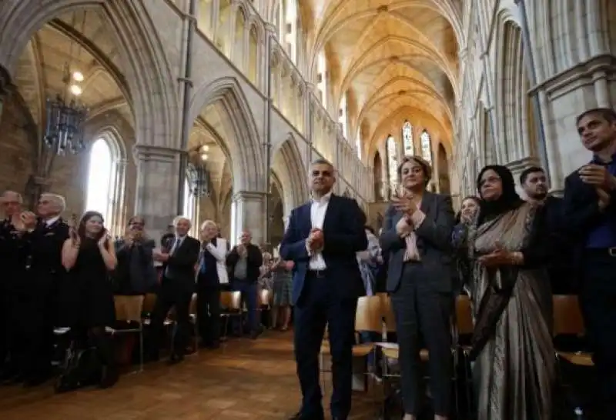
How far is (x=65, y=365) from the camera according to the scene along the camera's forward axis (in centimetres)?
369

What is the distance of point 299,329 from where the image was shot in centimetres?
255

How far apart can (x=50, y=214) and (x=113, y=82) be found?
10.8 m

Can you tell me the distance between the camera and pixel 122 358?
4.71m

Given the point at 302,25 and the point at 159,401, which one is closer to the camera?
the point at 159,401

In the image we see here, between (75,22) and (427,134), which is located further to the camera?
(427,134)

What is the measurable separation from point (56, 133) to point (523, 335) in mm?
9860

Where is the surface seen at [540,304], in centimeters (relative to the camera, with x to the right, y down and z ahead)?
(122, 50, 218)

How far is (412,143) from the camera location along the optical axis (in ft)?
98.9

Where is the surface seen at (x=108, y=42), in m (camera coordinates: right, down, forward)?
(-4.99, -4.18, 10.35)

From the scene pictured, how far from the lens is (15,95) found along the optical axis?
11.8 metres

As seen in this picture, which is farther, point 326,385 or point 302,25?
point 302,25

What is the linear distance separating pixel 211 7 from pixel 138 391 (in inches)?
392

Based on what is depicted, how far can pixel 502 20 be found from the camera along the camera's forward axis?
8469mm

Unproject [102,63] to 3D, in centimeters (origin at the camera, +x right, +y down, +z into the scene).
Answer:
(-525, -374, 1056)

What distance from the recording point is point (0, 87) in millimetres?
5660

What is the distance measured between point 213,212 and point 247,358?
47.9 feet

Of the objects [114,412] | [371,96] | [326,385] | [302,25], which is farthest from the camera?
[371,96]

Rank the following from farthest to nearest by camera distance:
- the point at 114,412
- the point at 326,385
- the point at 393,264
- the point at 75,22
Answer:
the point at 75,22 > the point at 326,385 > the point at 114,412 > the point at 393,264

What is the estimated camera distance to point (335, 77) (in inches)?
893

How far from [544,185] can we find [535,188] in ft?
0.27

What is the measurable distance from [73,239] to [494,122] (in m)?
9.24

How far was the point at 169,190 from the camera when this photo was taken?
8.36 metres
